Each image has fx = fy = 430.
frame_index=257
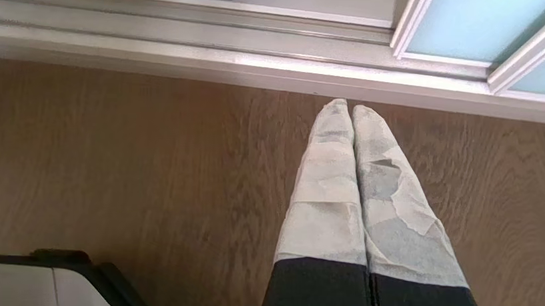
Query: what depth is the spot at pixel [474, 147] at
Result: 696 mm
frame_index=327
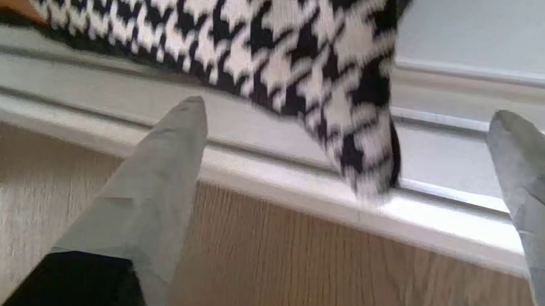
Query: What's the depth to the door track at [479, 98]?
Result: 230 mm
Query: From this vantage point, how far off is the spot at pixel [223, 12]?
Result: 157 mm
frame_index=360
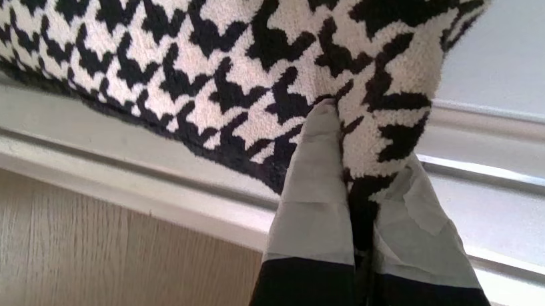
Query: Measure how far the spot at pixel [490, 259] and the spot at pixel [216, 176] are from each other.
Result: 162 mm
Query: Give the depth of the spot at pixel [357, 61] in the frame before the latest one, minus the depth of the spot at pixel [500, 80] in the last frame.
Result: -78 mm
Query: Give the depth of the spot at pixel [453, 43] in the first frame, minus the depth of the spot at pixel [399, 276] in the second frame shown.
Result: 248 mm
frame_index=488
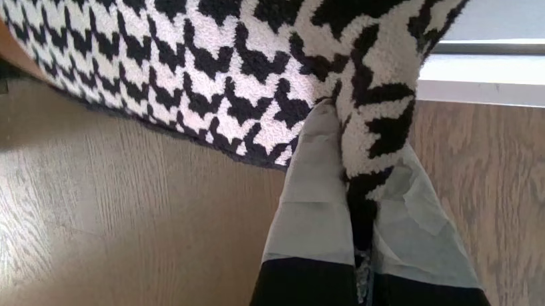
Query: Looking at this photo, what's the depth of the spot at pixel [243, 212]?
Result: 459 mm
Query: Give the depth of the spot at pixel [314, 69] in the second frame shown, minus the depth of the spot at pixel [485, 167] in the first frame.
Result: -553 mm
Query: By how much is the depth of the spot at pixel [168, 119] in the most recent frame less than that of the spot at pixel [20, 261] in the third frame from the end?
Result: 382 mm
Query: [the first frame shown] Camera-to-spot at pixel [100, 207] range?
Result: 703 mm
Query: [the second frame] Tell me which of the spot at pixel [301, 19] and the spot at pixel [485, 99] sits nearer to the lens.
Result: The spot at pixel [301, 19]
